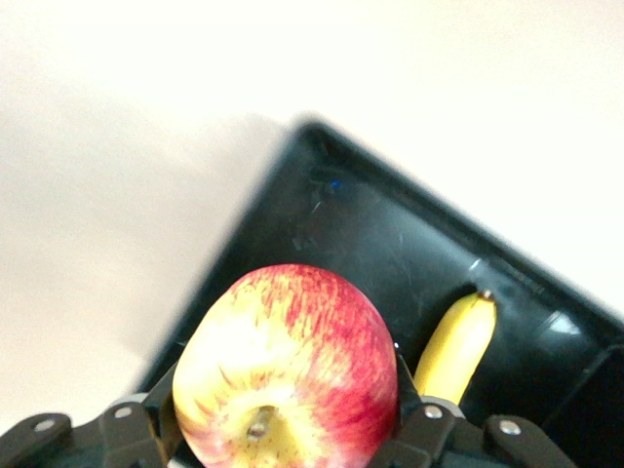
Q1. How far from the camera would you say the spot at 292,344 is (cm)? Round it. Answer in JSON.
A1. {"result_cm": 11}

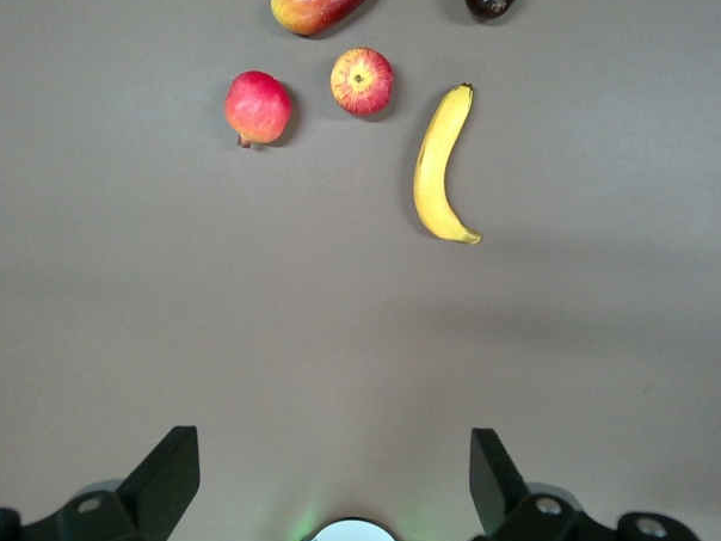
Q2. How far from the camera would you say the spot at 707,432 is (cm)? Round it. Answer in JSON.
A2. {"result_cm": 64}

